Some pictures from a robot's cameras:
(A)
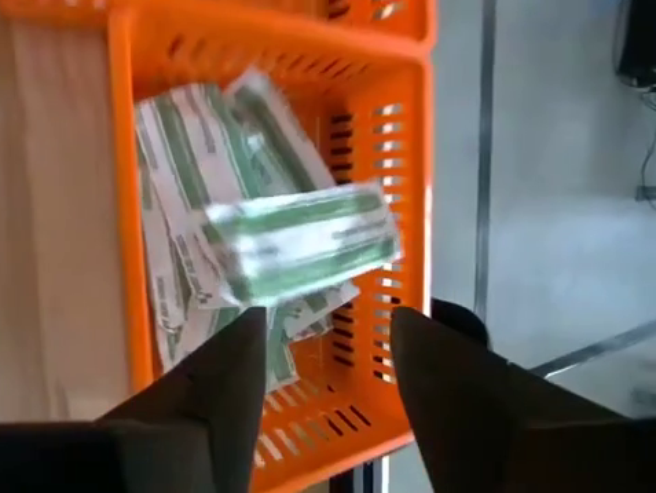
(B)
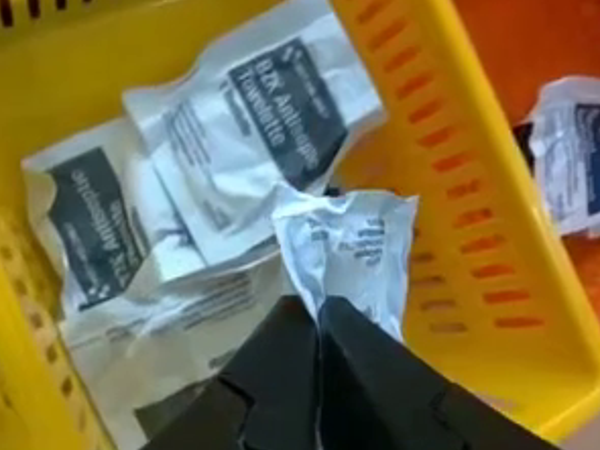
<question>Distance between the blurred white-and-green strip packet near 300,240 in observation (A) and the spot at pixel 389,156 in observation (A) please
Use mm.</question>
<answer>approximately 57 millimetres</answer>
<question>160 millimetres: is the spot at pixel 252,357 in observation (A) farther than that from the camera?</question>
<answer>no</answer>
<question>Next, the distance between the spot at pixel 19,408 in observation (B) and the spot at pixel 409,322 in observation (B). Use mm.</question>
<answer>approximately 117 millimetres</answer>
